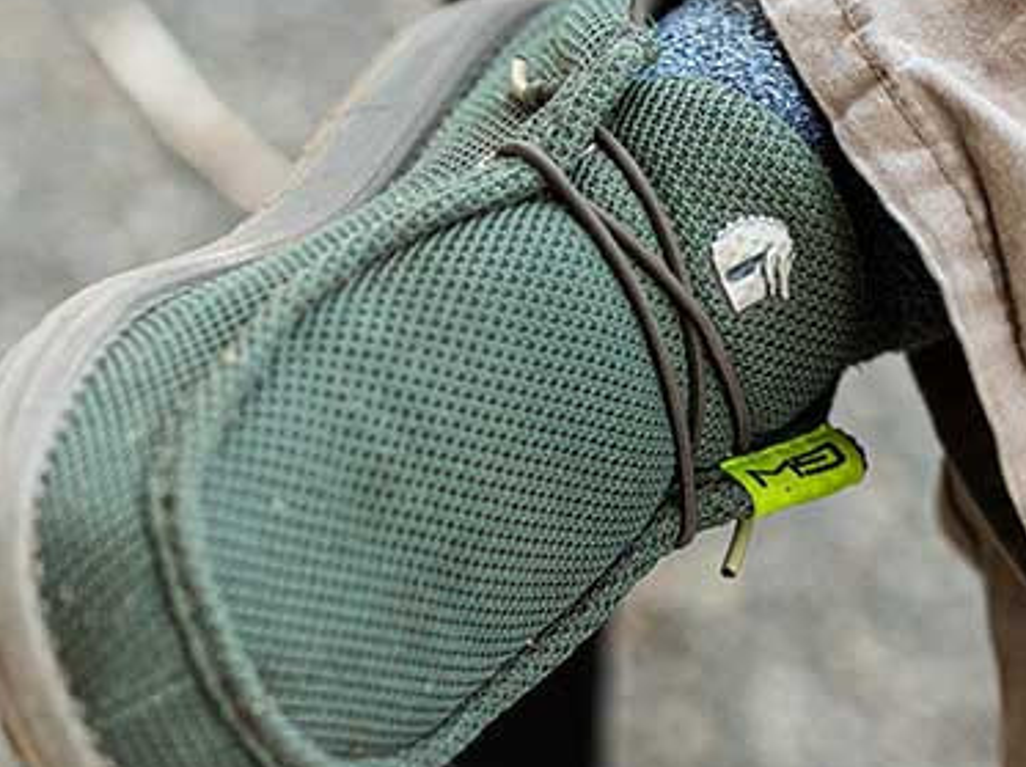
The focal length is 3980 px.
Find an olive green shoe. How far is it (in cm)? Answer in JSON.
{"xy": [394, 435], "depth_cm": 74.4}
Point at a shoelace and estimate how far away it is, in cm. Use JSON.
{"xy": [653, 336], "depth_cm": 77.4}
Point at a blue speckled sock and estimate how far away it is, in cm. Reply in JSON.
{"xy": [779, 89], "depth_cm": 79.9}
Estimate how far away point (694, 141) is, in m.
0.791
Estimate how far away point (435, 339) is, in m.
0.755
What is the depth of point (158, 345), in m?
0.747
